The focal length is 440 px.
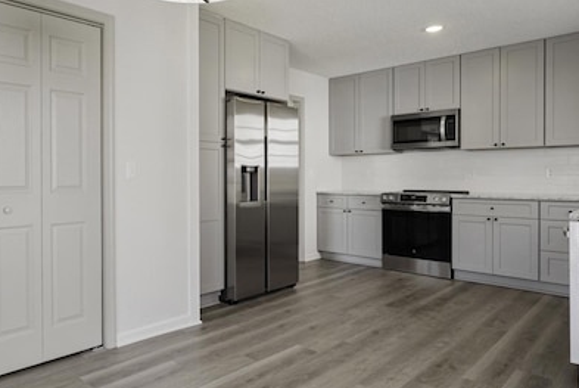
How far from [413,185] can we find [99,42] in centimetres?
435

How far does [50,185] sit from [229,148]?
63.5 inches

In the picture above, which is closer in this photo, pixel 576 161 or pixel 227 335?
pixel 227 335

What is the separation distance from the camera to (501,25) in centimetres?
430

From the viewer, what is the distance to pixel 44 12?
239cm

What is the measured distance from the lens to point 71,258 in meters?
2.59

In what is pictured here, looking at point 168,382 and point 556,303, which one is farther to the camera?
point 556,303

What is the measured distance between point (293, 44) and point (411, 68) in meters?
1.67

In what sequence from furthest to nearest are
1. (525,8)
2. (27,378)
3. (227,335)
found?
(525,8)
(227,335)
(27,378)

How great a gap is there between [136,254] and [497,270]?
3656 millimetres

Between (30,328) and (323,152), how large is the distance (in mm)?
4424

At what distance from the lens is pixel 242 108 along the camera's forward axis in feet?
12.5

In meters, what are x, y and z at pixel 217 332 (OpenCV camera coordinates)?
(-0.53, 0.99, 3.18)

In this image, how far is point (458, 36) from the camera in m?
4.58

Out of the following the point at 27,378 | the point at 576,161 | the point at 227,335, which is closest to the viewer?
the point at 27,378

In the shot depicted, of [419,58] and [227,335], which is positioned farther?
[419,58]

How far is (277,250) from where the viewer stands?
4.27 meters

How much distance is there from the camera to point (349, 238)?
5760 millimetres

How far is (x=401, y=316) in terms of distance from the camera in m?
3.72

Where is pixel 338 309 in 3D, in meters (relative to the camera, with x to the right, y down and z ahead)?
(0.38, 0.95, 3.85)

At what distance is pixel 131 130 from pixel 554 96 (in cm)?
411

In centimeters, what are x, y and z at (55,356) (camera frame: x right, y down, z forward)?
(-141, 98, 253)

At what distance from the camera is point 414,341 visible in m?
3.19
